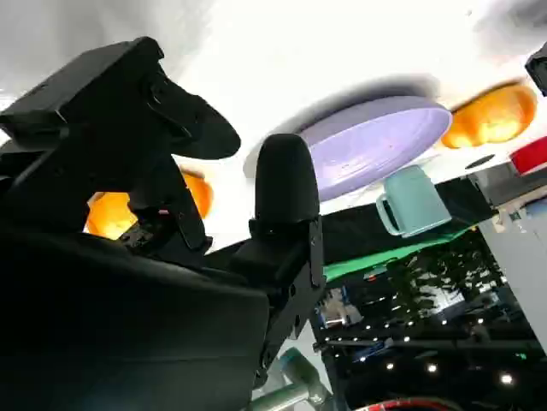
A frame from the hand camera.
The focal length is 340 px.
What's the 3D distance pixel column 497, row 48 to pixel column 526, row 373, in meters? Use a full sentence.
The straight-line distance between pixel column 497, row 48 and pixel column 526, row 373 is 4.438 m.

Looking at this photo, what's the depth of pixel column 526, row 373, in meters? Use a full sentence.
Pixel column 526, row 373 is at a depth of 3.456 m.

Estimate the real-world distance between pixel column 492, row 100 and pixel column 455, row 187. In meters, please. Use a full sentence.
Going straight from pixel column 492, row 100 to pixel column 455, row 187 covers 0.837 m.

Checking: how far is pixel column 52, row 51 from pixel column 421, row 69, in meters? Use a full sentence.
The actual distance between pixel column 52, row 51 and pixel column 421, row 69 is close to 0.234 m.

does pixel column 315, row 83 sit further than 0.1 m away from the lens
yes

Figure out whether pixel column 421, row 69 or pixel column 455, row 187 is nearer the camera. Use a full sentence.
Looking at pixel column 455, row 187 and pixel column 421, row 69, the camera sits closer to pixel column 421, row 69.

